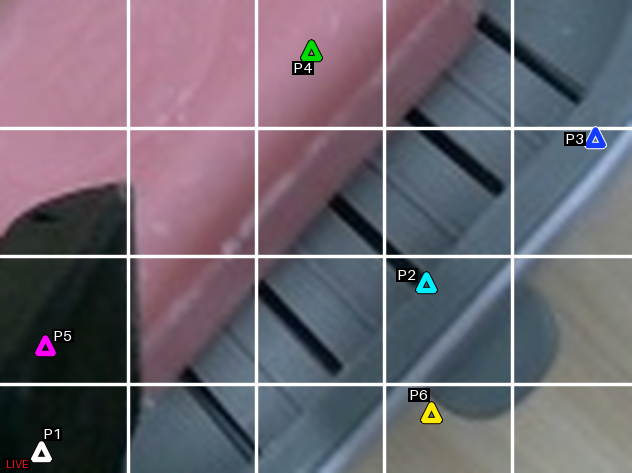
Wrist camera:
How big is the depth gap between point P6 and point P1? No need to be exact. Roughly 12 cm.
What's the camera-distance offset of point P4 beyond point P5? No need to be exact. 6 cm farther.
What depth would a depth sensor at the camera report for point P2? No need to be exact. That's 15 cm.
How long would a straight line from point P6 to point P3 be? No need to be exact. That's roughly 7 cm.
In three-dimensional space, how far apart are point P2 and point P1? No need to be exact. My estimate is 9 cm.
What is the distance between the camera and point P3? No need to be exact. The depth is 15 cm.
